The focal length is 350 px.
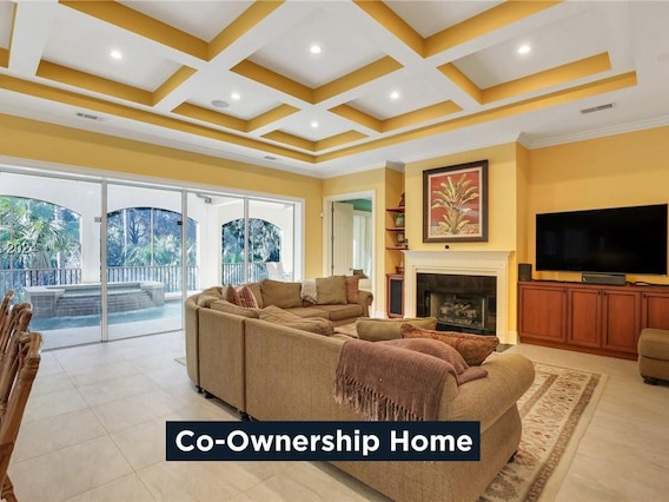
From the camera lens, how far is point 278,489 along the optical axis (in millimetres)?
1893

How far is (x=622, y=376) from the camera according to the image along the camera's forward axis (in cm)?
367

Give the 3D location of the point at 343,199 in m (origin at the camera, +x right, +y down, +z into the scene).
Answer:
(0.17, -1.08, 7.48)

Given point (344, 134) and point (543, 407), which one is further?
point (344, 134)

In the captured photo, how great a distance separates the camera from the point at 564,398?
311cm

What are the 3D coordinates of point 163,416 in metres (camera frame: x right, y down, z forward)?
(-1.32, 1.27, 2.68)

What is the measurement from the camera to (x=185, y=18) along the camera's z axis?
2819 mm

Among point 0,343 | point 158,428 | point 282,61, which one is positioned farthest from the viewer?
point 282,61

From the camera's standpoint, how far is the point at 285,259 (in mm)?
7184

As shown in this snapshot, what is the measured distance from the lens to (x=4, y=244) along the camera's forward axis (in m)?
4.08

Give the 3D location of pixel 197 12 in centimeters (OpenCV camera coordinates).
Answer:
(-108, -187, 274)

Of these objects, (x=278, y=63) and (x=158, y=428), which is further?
(x=278, y=63)

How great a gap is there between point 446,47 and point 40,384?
188 inches

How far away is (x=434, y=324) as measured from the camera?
2.19 m

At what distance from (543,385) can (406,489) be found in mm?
2390

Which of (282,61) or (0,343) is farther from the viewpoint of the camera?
(282,61)

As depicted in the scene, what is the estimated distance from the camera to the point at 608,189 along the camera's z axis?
4725mm

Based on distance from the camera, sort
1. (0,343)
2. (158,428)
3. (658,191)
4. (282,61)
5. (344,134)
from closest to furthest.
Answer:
(0,343) < (158,428) < (282,61) < (658,191) < (344,134)

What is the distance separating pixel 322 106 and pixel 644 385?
4.33m

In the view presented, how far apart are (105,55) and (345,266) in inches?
217

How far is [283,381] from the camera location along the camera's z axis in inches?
87.9

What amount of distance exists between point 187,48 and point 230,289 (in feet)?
7.75

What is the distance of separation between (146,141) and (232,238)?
2.08 meters
